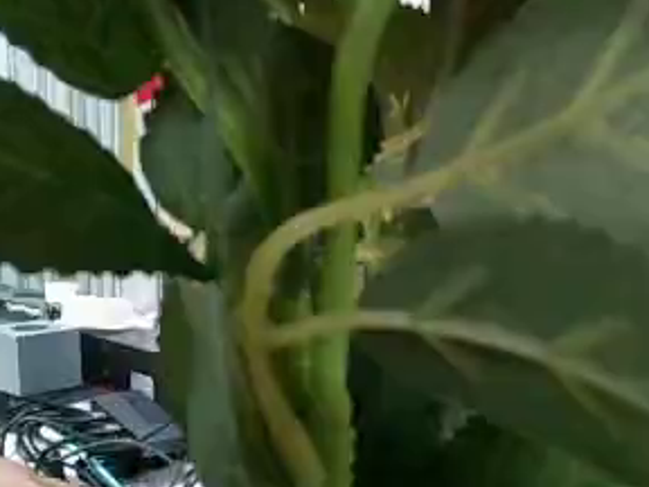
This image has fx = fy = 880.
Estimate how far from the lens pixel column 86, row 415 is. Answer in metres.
The depth is 1.070 m.

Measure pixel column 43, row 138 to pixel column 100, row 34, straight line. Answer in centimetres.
That's roughly 1.1 cm.

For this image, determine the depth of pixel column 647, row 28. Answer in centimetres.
It's 7.0 cm away.

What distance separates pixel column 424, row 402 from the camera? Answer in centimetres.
Estimated at 9.9 cm.

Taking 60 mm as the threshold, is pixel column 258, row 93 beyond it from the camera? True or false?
True

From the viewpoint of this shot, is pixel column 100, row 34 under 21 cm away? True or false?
True

